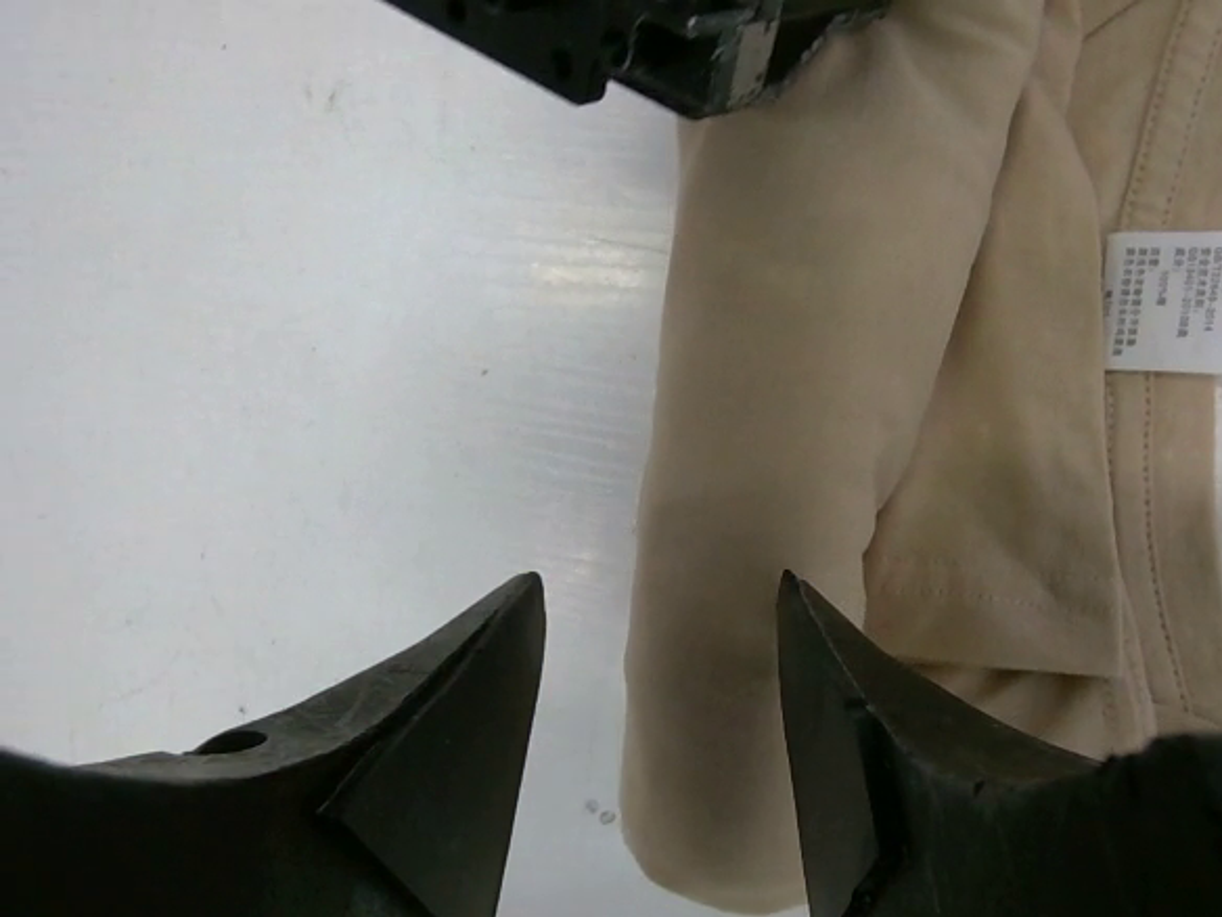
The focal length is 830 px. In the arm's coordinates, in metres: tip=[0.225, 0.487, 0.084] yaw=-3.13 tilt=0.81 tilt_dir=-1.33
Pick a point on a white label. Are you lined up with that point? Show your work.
White label: at (1179, 304)
Spot straight below the gripper: (676, 586)
Gap right in the picture ~ 0.105 m
Gap up in the picture ~ 0.060 m
Picture right, in the arm's axes = (cos(yaw), sin(yaw)) = (cos(-3.13), sin(-3.13)) = (-1.000, -0.012)
Picture up, in the arm's axes = (-sin(yaw), cos(yaw)) = (0.012, -1.000)
Move = gap right * picture right + gap up * picture up = 0.105 * (-1.000, -0.012) + 0.060 * (0.012, -1.000) = (-0.104, -0.061) m
New position = tip + move = (0.225, 0.487) + (-0.104, -0.061) = (0.121, 0.426) m
Length of the move = sqrt((-0.104)**2 + (-0.061)**2) = 0.121 m
Lined up (within 0.02 m)? 0.121 >= 0.02, so no
